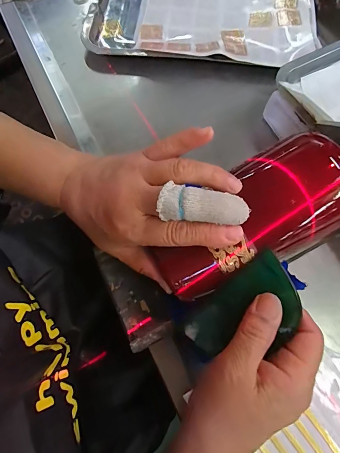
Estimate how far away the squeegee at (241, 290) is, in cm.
22.5
